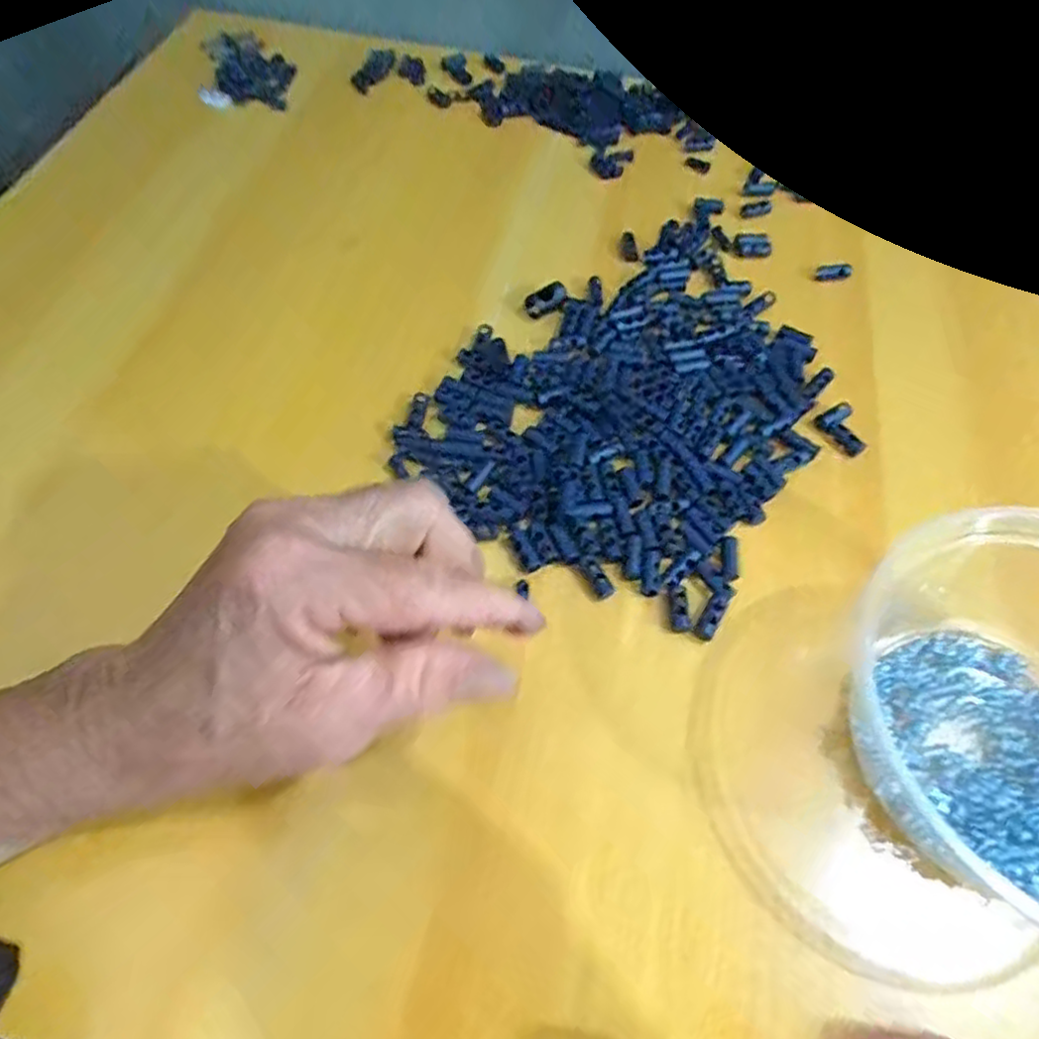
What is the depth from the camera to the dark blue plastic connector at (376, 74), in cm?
46.6
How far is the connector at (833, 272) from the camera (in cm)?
39.0
